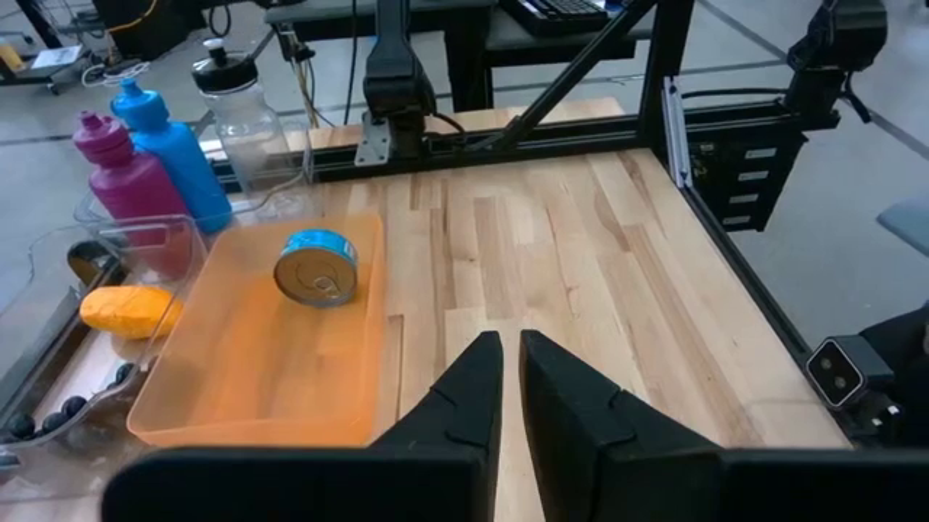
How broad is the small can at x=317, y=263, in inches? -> 3.2 in
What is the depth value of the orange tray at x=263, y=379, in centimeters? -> 45.9 cm
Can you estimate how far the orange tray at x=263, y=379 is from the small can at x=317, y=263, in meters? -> 0.125 m
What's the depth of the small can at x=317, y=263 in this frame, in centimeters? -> 48.1 cm
